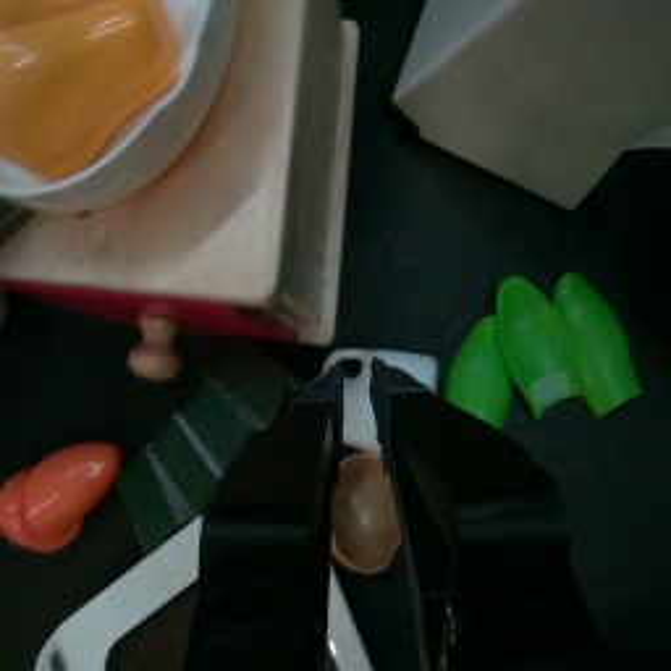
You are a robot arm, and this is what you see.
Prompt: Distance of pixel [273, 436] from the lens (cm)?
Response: Estimated at 9.6 cm.

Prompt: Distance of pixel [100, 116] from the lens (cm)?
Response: Estimated at 11.7 cm.

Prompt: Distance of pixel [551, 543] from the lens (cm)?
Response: Estimated at 7.0 cm.

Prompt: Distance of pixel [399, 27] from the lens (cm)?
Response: Estimated at 23.3 cm.

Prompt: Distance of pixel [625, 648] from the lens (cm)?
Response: Estimated at 17.8 cm.

